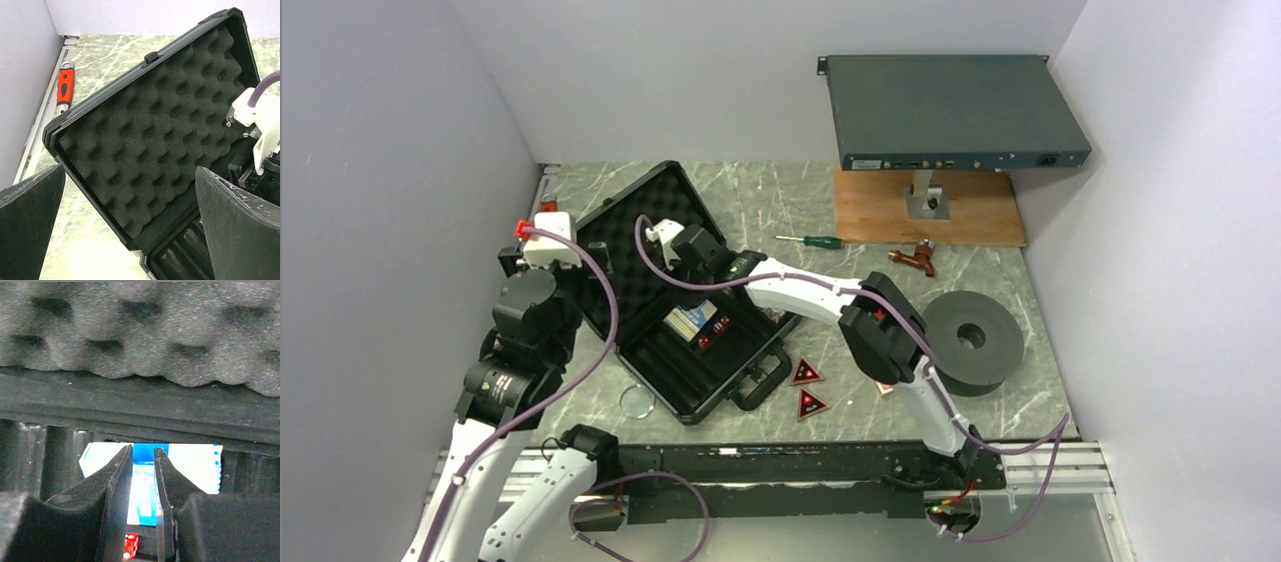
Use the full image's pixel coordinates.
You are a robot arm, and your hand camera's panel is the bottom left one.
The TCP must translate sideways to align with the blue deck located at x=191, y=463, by 0.031m to the right.
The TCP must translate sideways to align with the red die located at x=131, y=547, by 0.010m to the left.
